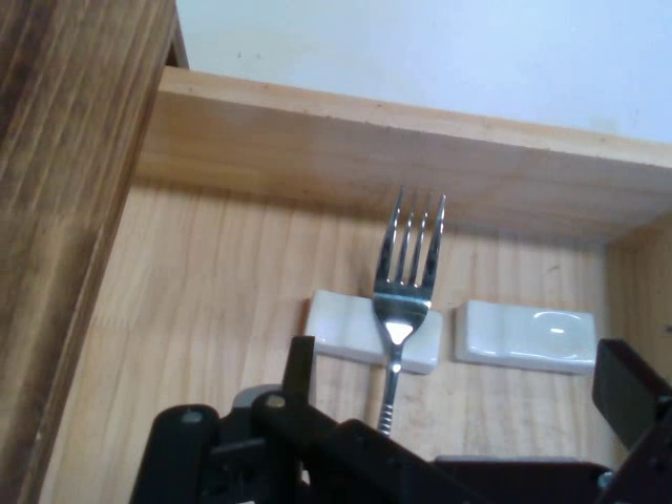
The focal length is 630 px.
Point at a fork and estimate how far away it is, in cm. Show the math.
Position in the image: (402, 303)
Edge pixels: (374, 308), (424, 317)
Apparent span = sqrt((424 - 374)^2 + (317 - 308)^2) = 51 px
Actual span ≈ 2.8 cm
Distance = focal length * actual span / apparent span = 630 * 2.8 / 51 = 34.6 cm
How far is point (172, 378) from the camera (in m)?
0.35
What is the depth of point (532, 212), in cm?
37.7
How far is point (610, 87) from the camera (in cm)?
46.6
